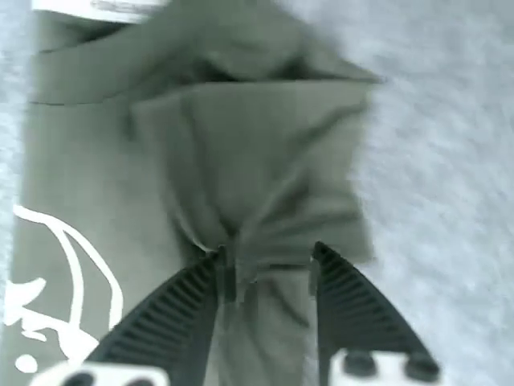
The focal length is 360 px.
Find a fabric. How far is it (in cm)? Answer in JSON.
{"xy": [191, 130], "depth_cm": 14.2}
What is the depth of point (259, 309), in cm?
16.0
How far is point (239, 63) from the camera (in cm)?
13.5
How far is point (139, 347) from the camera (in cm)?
8.5
